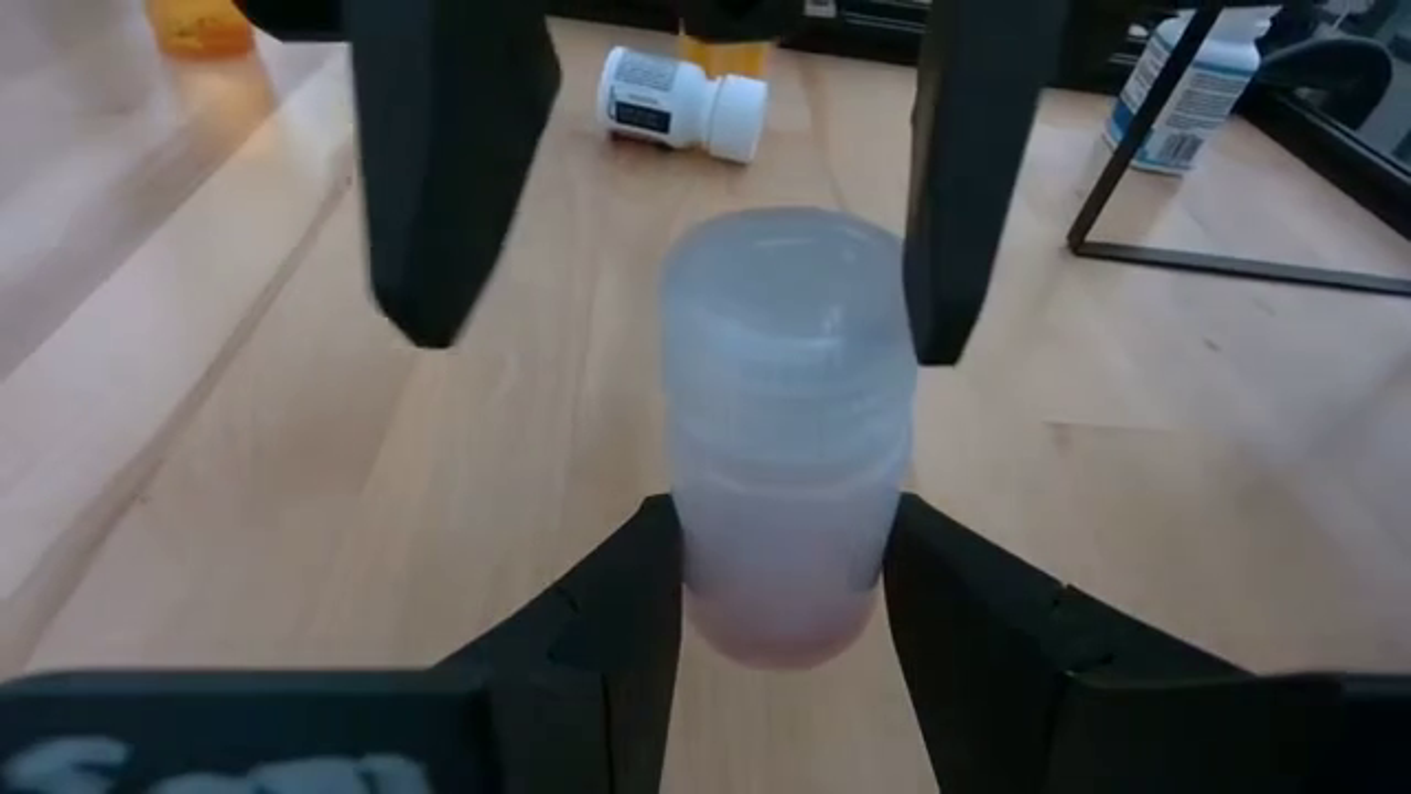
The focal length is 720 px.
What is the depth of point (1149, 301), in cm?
28.1
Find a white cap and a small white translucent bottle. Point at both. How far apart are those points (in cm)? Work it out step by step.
White cap: pixel (741, 95), depth ~ 29.2 cm
Small white translucent bottle: pixel (785, 345), depth ~ 7.7 cm
Difference in the image plane ~ 11.8 cm
Depth difference = 29.2 - 7.7 = 21.5 cm
Distance = sqrt(difference in the image plane**2 + depth difference**2) = sqrt(11.8**2 + 21.5**2) = 24.5 cm
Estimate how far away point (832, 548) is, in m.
0.09
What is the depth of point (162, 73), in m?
0.30
